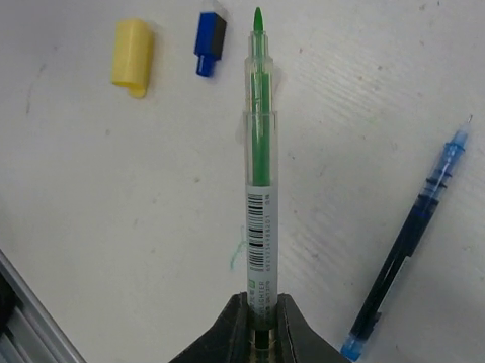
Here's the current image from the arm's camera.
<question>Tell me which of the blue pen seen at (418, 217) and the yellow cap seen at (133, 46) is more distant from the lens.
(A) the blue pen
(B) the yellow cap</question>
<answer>(B)</answer>
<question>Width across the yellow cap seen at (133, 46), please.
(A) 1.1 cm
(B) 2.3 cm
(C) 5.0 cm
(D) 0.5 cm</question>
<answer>(B)</answer>
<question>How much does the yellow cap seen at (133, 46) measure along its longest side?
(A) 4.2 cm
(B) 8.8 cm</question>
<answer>(A)</answer>
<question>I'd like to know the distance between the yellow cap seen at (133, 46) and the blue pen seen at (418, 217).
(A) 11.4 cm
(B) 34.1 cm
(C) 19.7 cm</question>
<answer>(C)</answer>
